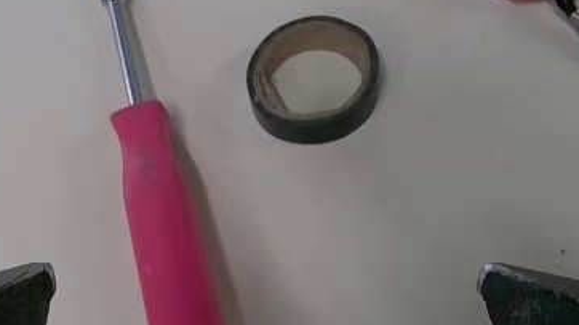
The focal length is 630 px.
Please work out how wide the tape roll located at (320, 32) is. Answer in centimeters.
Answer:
4.2 centimeters
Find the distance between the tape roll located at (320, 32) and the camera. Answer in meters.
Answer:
0.208 meters
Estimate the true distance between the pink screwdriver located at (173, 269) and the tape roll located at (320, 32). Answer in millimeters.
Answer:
95 millimeters
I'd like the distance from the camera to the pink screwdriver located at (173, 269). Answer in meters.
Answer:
0.179 meters
